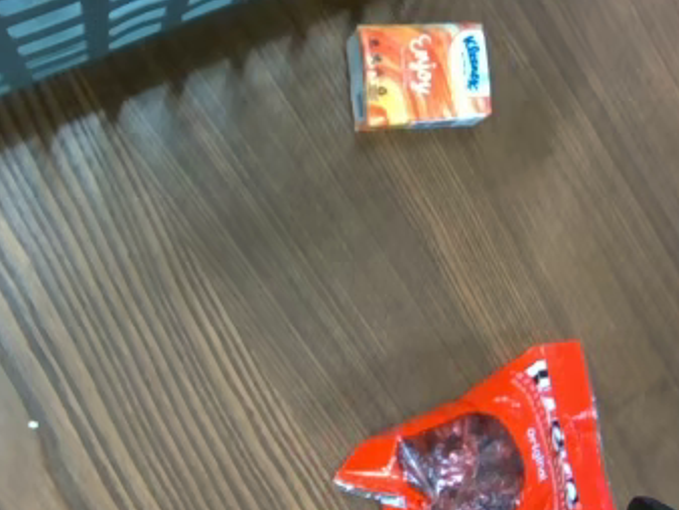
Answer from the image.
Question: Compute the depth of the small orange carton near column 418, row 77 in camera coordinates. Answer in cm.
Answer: 35.1 cm

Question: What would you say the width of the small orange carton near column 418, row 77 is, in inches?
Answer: 2.1 in

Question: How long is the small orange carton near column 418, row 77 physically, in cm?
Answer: 7.7 cm

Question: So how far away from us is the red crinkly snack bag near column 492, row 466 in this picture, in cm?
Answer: 34.5 cm

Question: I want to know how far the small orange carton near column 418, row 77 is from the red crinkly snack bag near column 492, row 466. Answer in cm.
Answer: 21.1 cm

